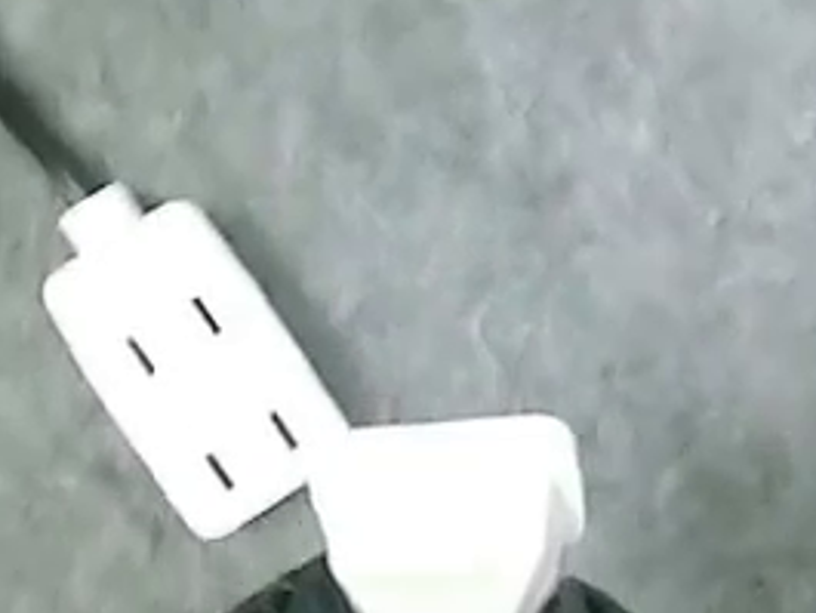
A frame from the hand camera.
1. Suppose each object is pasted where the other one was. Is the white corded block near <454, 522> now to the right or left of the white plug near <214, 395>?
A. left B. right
A
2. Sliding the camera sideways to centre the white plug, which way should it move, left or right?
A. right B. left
B
